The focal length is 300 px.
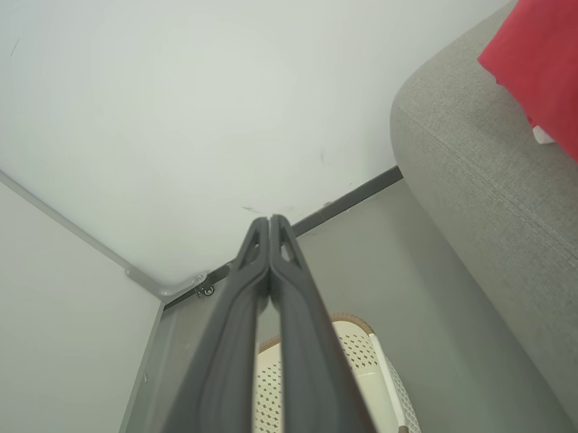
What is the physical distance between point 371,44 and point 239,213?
1.773 feet

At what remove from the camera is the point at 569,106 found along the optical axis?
188 millimetres

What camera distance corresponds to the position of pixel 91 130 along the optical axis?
2.316 feet

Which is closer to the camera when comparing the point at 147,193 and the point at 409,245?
the point at 409,245

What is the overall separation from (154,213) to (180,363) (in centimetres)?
46.0

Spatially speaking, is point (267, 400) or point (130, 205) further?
point (130, 205)

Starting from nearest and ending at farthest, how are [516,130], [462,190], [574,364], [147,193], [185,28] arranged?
1. [574,364]
2. [516,130]
3. [462,190]
4. [185,28]
5. [147,193]

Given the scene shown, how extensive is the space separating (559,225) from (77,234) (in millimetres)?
1068

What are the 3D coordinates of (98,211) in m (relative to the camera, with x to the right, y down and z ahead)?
(-0.586, -0.015, 0.849)

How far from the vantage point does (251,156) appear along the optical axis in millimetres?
783

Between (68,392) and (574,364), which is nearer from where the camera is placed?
(574,364)

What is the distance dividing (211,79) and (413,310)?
25.43 inches

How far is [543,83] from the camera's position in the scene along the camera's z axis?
0.673 feet

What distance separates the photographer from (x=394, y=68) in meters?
0.682

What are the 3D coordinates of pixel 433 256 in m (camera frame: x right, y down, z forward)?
(0.292, 0.082, 0.643)

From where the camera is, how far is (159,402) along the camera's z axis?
802 mm

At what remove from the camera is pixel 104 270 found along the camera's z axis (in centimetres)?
88.1

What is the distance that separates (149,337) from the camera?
0.901m

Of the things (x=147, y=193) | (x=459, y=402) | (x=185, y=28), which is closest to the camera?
(x=459, y=402)

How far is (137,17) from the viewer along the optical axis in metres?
0.574

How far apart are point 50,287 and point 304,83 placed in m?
0.838

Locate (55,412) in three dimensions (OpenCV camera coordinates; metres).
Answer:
(-0.524, 0.444, 0.593)

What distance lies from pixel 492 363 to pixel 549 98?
417 millimetres
